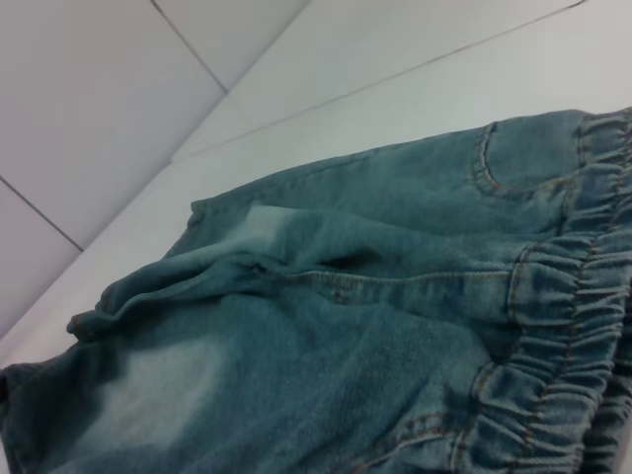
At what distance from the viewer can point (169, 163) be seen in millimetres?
1020

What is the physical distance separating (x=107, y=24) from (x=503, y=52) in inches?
27.58

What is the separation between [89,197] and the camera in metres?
0.938

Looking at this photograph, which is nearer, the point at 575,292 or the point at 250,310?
the point at 575,292

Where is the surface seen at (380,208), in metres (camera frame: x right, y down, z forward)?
(0.040, -0.020, 0.409)

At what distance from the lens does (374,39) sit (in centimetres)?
75.2

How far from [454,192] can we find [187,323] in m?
0.240

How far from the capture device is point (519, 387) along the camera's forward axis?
0.234 metres

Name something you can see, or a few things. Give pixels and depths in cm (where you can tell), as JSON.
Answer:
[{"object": "elastic band", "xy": [563, 336]}, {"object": "shorts", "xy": [326, 326], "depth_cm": 34.6}]

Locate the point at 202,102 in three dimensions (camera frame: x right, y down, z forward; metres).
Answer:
(-0.211, -0.242, 1.065)

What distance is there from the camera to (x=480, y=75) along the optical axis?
480 millimetres

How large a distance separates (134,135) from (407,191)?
702 millimetres

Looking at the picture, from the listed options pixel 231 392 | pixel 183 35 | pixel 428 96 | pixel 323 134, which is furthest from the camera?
pixel 183 35

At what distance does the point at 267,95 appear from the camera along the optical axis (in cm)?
89.7

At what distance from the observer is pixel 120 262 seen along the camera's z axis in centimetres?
74.3

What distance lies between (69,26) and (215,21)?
26.1 cm

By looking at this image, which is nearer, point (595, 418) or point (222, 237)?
point (595, 418)

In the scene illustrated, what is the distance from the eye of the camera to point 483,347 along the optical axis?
0.261 meters
